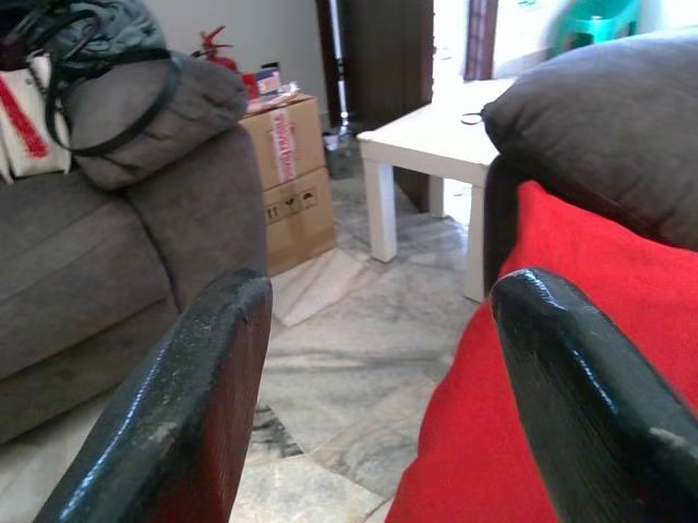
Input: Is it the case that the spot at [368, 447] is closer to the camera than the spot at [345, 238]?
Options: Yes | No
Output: Yes
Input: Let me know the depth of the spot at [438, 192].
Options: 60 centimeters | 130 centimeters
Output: 130 centimeters
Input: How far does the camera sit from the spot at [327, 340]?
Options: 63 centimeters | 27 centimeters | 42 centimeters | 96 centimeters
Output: 96 centimeters
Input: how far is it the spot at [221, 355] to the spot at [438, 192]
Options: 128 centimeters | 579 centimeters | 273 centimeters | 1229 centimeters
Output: 128 centimeters
